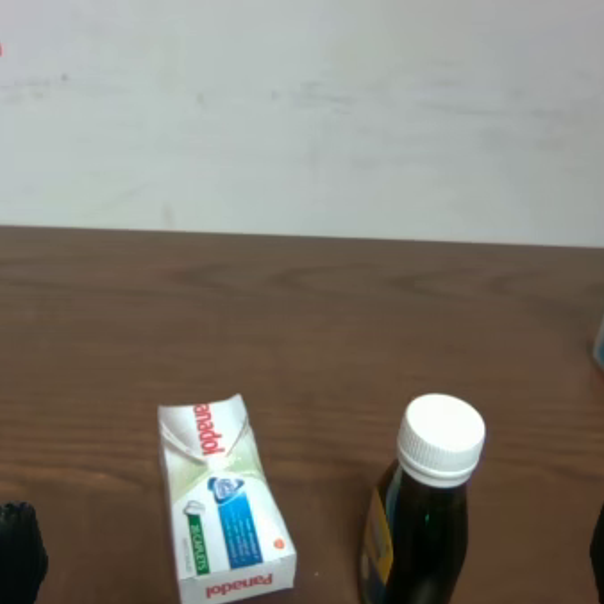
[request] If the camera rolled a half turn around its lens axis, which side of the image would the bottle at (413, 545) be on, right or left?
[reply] left
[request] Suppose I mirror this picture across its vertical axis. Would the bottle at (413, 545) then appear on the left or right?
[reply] left
